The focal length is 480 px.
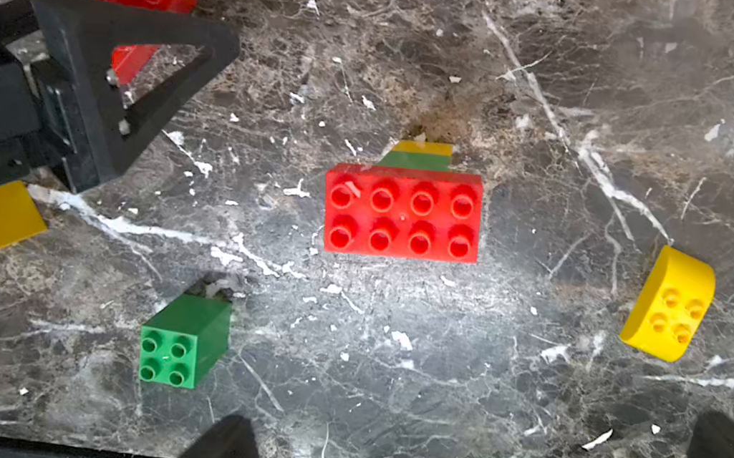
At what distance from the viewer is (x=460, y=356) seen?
318 mm

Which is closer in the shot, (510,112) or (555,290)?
(510,112)

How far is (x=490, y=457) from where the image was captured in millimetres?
335

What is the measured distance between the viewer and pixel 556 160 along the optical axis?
26.8 centimetres

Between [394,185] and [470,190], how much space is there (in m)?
0.030

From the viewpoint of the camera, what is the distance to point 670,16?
0.231 metres

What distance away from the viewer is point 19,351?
0.381m

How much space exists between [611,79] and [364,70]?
0.144m

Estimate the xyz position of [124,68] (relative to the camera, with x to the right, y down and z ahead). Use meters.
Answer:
(-0.128, -0.085, 0.292)

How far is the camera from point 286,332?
338 mm

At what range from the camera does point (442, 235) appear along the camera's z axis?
19.6 centimetres

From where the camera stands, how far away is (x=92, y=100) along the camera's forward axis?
0.193m

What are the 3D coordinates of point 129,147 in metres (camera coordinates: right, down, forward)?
(-0.092, -0.033, 0.219)

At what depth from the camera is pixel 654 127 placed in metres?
0.250

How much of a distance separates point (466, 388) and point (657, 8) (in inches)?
9.82

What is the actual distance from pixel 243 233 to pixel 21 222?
0.125 meters

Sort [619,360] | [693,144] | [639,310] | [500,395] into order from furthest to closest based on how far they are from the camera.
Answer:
[500,395] → [619,360] → [639,310] → [693,144]

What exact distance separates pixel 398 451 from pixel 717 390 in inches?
8.51

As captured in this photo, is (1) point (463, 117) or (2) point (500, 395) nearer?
(1) point (463, 117)

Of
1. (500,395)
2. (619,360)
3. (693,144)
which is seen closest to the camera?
(693,144)

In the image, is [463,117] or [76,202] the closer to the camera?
[463,117]

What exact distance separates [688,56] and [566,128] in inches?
3.12

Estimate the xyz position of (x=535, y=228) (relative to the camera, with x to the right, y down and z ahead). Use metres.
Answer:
(0.105, 0.000, 0.283)
